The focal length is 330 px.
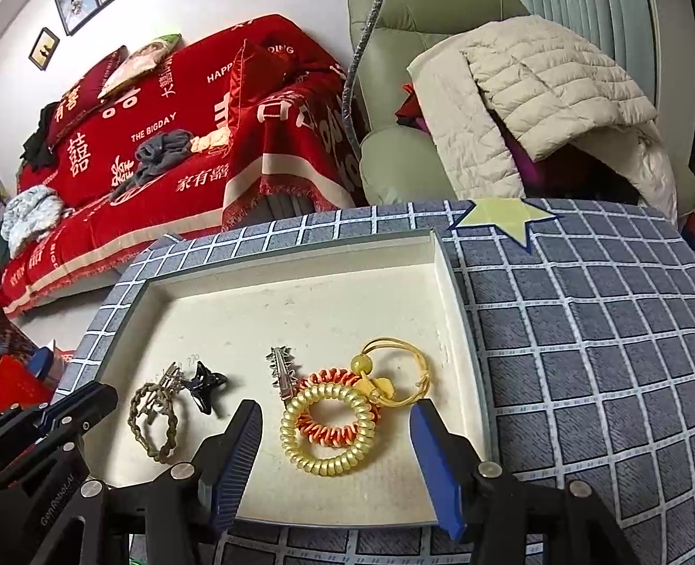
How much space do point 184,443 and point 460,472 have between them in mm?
197

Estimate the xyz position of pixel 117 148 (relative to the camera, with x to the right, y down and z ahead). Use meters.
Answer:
(-1.208, -0.769, 1.336)

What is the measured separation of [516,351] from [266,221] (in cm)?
87.9

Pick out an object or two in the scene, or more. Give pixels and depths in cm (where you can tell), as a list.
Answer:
- silver hair clip (282, 371): 20.9 cm
- braided brown bracelet (152, 425)
- yellow coil hair tie (328, 430)
- yellow cord band (402, 371)
- shallow cream tray (184, 292): 31.1 cm
- checked cloth (610, 361): 17.3 cm

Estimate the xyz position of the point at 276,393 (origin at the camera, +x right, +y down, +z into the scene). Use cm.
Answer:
(-4.8, 7.5, 21.0)

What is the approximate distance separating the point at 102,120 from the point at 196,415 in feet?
6.318

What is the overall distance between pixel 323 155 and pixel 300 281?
0.596 metres

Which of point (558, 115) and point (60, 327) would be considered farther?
point (60, 327)

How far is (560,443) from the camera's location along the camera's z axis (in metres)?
0.146

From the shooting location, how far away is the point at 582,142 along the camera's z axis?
439 millimetres

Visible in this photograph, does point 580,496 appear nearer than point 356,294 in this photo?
Yes

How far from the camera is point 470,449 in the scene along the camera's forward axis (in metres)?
0.082

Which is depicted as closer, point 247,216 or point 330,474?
point 330,474

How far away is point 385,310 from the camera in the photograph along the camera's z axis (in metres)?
0.249

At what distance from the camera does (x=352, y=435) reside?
0.170m

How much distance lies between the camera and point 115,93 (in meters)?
1.179

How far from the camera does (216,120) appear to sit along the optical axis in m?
1.236

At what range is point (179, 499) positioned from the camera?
0.057 metres
